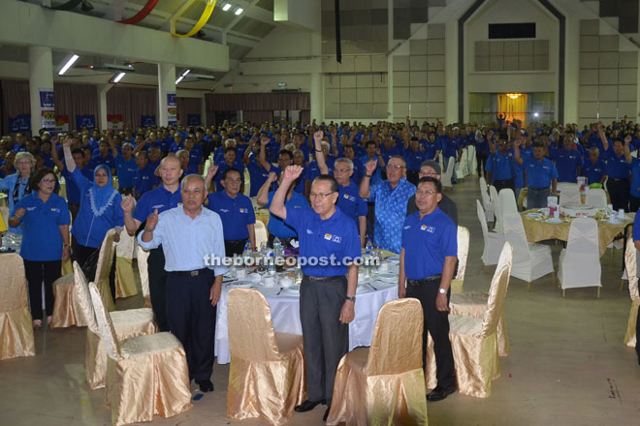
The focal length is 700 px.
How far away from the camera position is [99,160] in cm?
1244

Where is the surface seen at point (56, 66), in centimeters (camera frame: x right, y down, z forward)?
(-849, -474, 2247)

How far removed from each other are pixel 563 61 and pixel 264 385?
27.7m

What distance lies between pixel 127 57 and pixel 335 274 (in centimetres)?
1898

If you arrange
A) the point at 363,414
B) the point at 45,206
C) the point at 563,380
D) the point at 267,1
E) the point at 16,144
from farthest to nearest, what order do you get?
the point at 267,1 → the point at 16,144 → the point at 45,206 → the point at 563,380 → the point at 363,414

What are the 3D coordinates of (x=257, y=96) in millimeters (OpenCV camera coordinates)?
(-3083, -5759, 34344)

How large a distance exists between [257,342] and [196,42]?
2345 centimetres

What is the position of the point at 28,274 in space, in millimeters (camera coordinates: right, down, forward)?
(-2734, 578, 6539)

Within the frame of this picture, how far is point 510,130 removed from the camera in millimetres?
15258

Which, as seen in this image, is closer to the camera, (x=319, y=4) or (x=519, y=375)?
(x=519, y=375)

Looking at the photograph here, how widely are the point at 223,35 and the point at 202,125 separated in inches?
258

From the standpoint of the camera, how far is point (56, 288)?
672cm

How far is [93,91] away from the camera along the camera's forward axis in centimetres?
2650

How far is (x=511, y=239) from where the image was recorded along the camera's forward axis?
7.82m

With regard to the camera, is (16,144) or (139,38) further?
(139,38)

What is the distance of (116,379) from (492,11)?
2862 cm

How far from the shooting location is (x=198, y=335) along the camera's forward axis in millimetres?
5039

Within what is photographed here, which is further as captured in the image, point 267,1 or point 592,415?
point 267,1

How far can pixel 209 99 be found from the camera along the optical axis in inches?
1380

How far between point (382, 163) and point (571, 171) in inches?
127

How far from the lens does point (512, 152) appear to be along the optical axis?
467 inches

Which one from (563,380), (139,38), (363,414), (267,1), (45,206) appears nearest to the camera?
(363,414)

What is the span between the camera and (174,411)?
15.6ft
